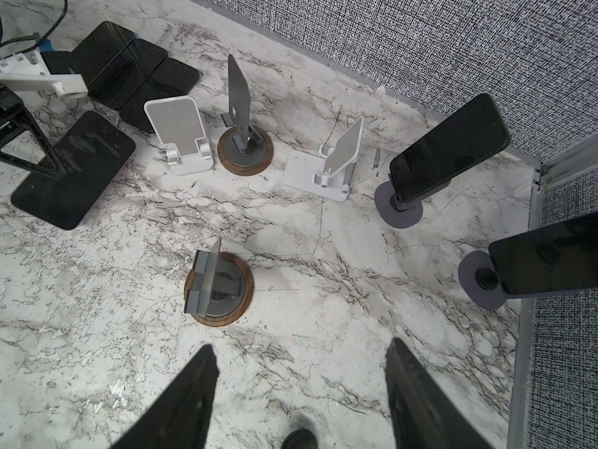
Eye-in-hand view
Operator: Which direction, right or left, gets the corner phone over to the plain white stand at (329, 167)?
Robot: left
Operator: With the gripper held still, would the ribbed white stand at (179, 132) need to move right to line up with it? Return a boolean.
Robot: true
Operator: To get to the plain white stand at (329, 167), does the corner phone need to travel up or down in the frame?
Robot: up
